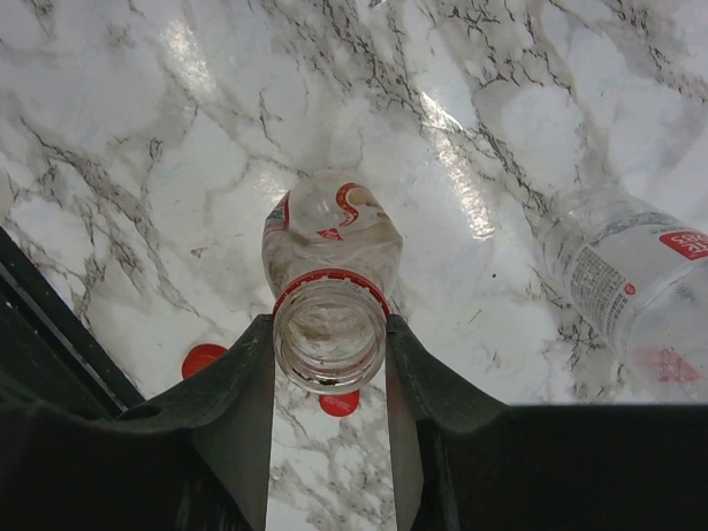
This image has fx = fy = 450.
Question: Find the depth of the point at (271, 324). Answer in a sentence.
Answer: In this image, the depth of the point at (271, 324) is roughly 135 mm.

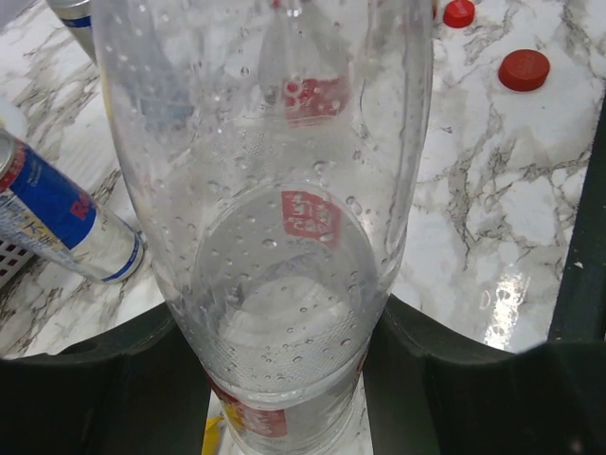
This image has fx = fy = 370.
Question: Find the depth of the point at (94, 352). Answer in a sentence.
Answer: In this image, the depth of the point at (94, 352) is roughly 72 mm.

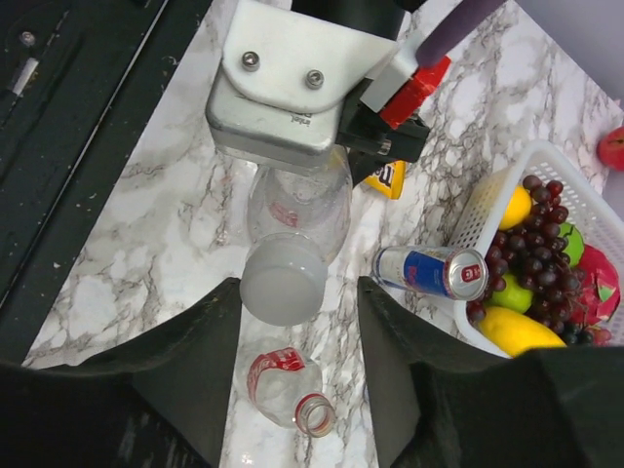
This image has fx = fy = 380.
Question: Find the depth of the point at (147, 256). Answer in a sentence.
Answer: In this image, the depth of the point at (147, 256) is roughly 376 mm.

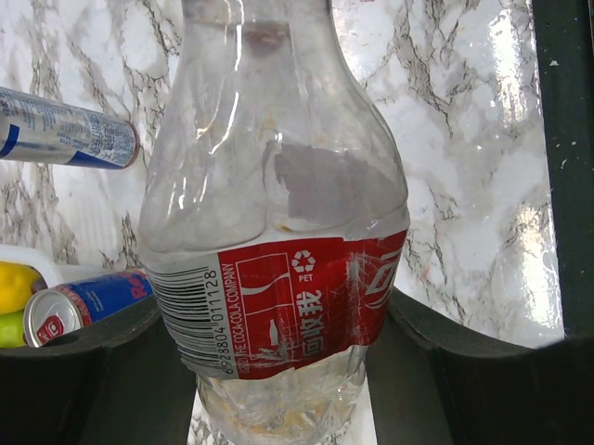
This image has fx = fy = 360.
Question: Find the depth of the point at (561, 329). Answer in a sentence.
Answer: In this image, the depth of the point at (561, 329) is roughly 259 mm.

